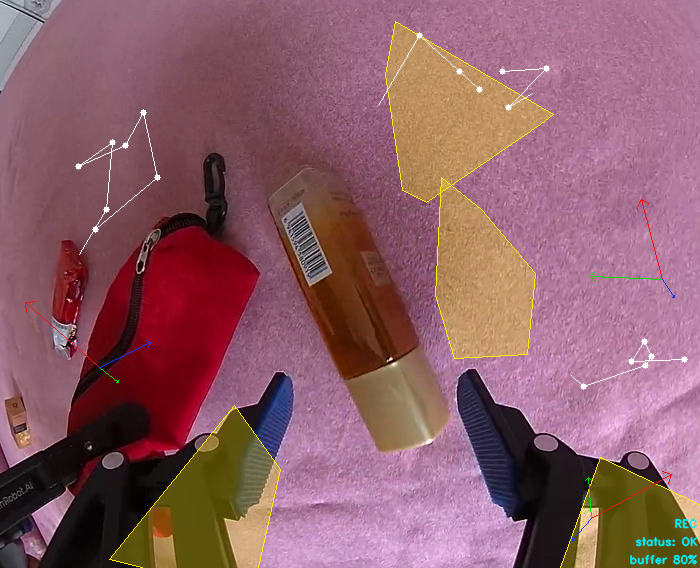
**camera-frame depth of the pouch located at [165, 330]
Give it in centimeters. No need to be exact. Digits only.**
14

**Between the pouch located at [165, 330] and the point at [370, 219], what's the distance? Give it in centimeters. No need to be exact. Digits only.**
11

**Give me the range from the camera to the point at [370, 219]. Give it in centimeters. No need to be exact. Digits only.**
15

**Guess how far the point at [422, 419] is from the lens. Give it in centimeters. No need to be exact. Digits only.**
12

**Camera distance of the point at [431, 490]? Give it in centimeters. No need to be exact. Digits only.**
14

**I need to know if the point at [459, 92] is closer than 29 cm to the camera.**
yes

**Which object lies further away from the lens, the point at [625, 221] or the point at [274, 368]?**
point at [274, 368]

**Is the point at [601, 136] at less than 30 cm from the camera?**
yes

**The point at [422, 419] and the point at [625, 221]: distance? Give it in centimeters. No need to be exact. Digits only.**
12

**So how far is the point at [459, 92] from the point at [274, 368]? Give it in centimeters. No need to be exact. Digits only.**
16

